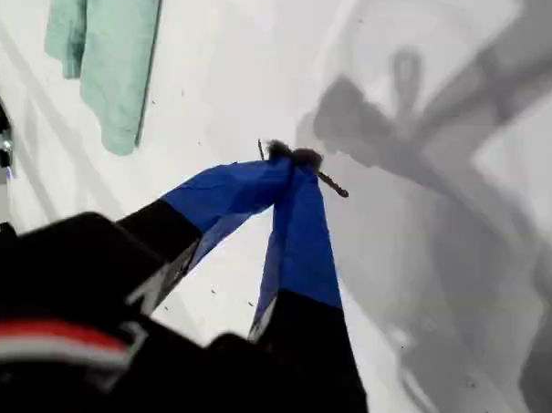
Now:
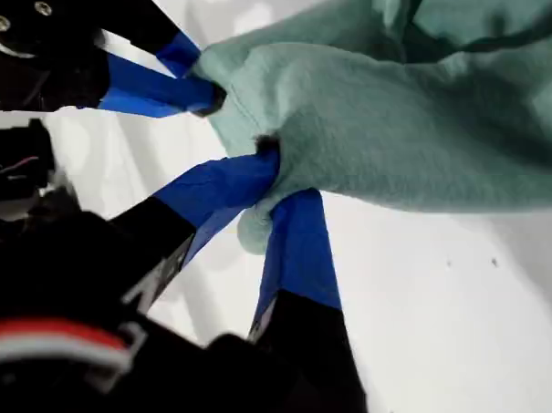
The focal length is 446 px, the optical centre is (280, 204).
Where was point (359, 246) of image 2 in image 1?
[110, 156]
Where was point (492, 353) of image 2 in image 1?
[181, 171]
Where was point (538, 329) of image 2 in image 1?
[186, 125]
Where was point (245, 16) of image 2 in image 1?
[20, 38]
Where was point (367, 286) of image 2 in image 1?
[125, 187]
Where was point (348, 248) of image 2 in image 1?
[107, 165]
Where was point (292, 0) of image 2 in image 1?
[30, 3]
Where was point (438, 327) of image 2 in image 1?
[158, 181]
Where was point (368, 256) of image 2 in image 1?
[116, 160]
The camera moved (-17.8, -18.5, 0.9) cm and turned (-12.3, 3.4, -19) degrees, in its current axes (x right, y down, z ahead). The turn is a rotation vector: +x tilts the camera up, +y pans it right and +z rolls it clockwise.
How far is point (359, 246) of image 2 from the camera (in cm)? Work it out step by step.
In image 1: (110, 156)
Lens distortion: small
Corrected for the turn = (110, 156) rotated by (12.3, -3.4, 19) degrees = (112, -9)
Shift in y = -9 − 246 = -255 px
Pixels from centre = -9 − 204 = -213 px
Depth = (focal length × move down − pixels from centre × move ahead) / shift = (446 × (-18.5) − (-213) × 0.9) / (-255) = (-8251 − (-191.7)) / (-255) = -8059.3 / (-255) = 31.6 cm
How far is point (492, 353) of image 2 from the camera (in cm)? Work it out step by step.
In image 1: (181, 171)
Lens distortion: small
Corrected for the turn = (181, 171) rotated by (12.3, -3.4, 19) degrees = (181, 35)
Shift in y = 35 − 353 = -318 px
Pixels from centre = 35 − 204 = -169 px
Depth = (focal length × move down − pixels from centre × move ahead) / shift = (446 × (-18.5) − (-169) × 0.9) / (-318) = (-8251 − (-152.1)) / (-318) = -8098.9 / (-318) = 25.5 cm
